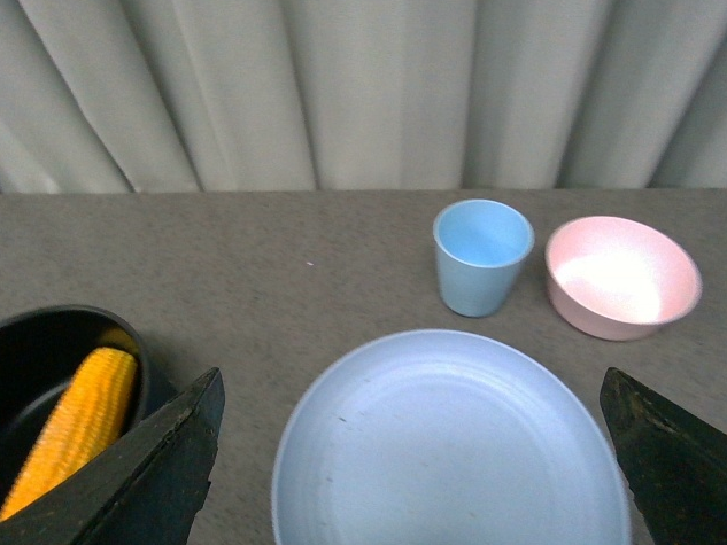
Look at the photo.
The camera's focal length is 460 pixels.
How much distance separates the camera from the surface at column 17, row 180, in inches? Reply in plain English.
The z-distance from the camera to the surface at column 17, row 180 is 22.9 in.
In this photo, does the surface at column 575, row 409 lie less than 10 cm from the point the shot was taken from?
nope
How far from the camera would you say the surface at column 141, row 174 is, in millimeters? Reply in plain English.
From where the picture was taken, the surface at column 141, row 174 is about 543 mm away.
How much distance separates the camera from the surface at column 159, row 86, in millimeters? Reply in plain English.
The surface at column 159, row 86 is at a depth of 476 mm.
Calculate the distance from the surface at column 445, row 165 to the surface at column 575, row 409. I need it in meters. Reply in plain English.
The direct distance between the surface at column 445, row 165 and the surface at column 575, row 409 works out to 0.297 m.
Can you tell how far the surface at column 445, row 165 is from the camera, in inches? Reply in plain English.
The surface at column 445, row 165 sits 20.2 in from the camera.
